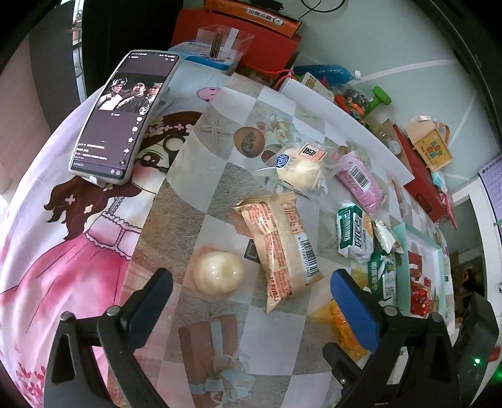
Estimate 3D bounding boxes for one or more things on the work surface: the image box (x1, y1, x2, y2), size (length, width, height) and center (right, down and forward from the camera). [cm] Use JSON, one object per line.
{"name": "brown snack package", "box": [234, 192, 323, 313], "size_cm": [9.3, 5.1, 4.0], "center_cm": [2.3, 3.9, 16.2]}

